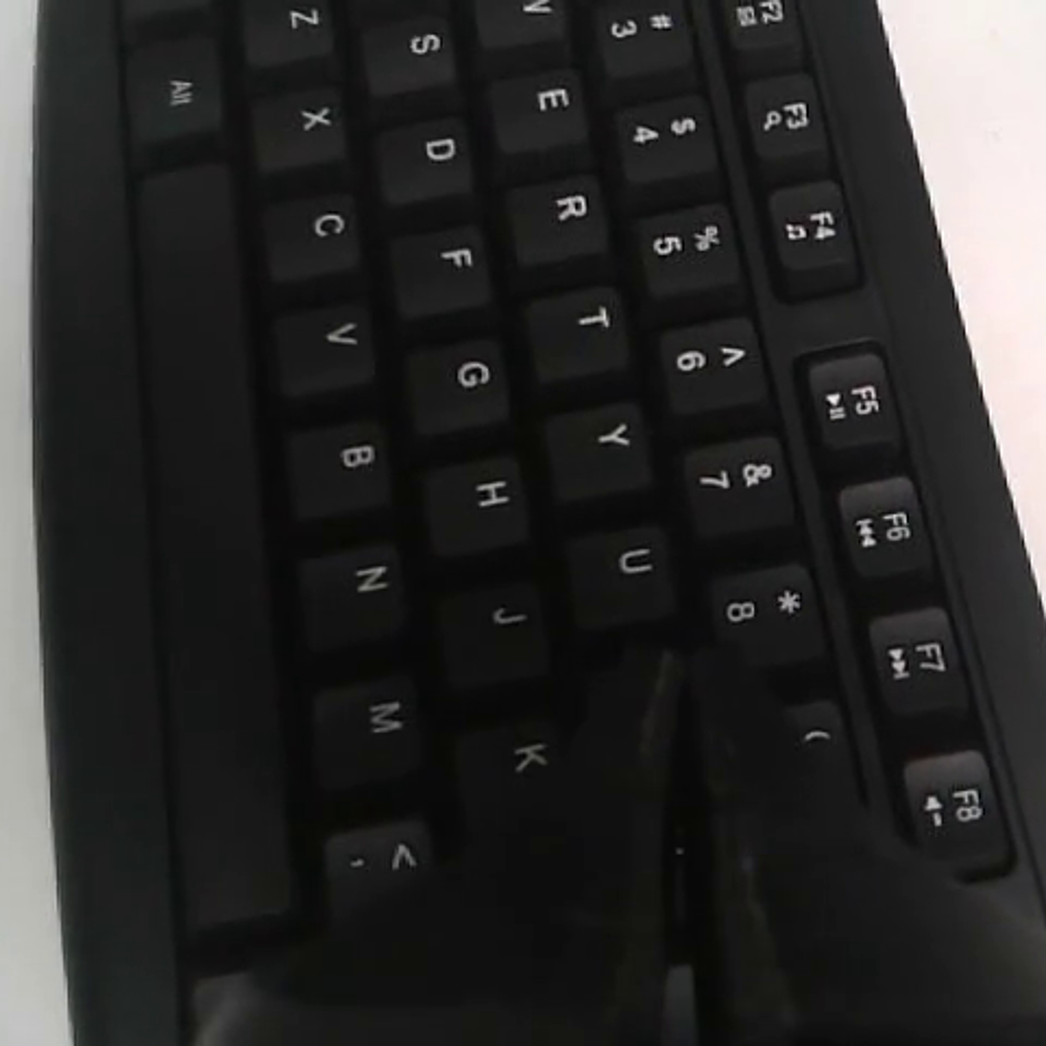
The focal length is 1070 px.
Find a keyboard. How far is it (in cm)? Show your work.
Location: (410, 391)
Endpoints: (43, 527), (994, 449)
Size in pixels = sqrt((994 - 43)**2 + (527 - 449)**2) = 954 px
Actual size ~ 14.2 cm
Depth = focal length * actual size / size in pixels = 1070 * 14.2 / 954 = 15.9 cm
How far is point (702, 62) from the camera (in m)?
0.173
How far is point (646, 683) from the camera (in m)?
0.104
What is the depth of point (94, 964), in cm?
14.6
